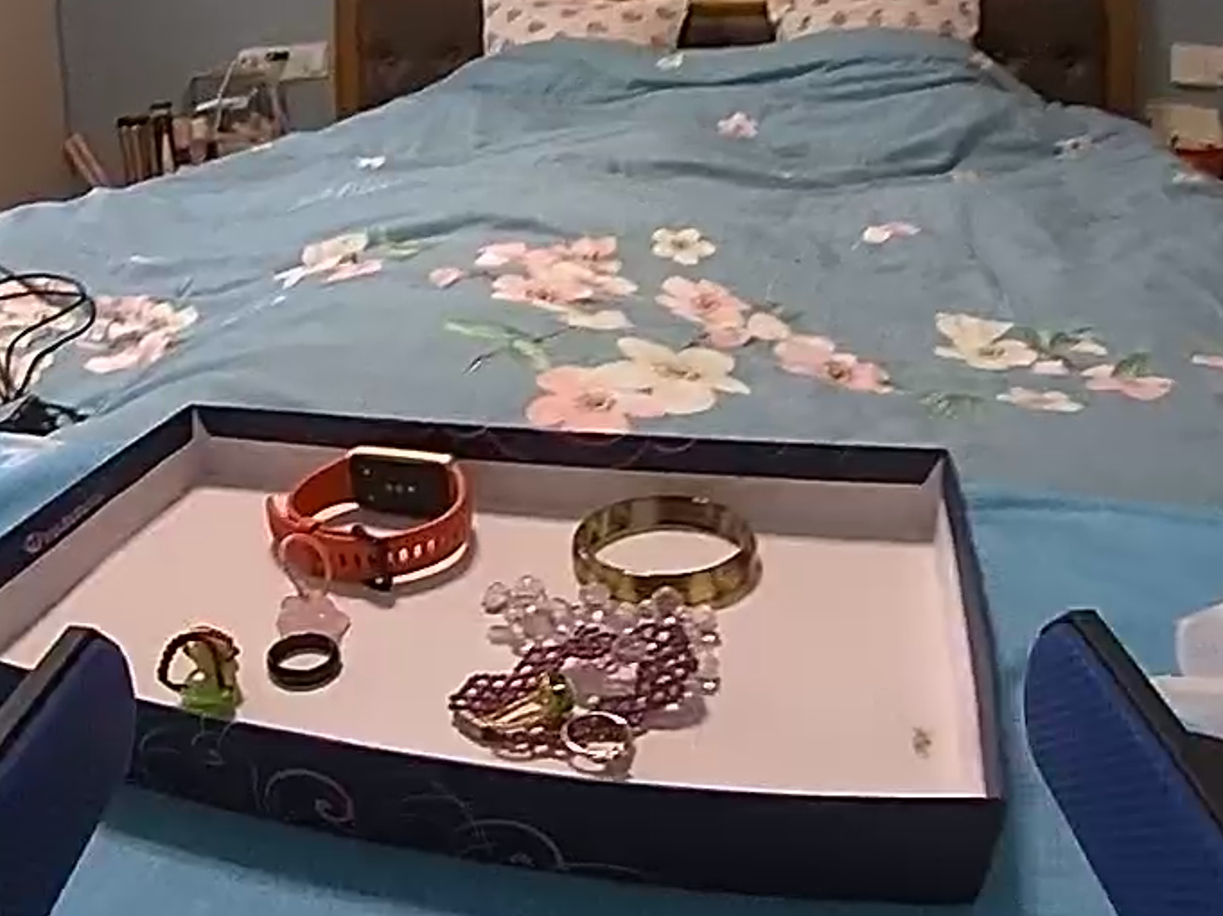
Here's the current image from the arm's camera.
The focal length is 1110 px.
Query: Is the orange watch more than 13 cm wide, edge to edge? (Y/N)
Result: N.
Query: Estimate how far the orange watch at pixel (322, 541) lies from the box at pixel (841, 751) in the physical scene. Report lengths in centimetres. Leave out the unit.
Result: 18
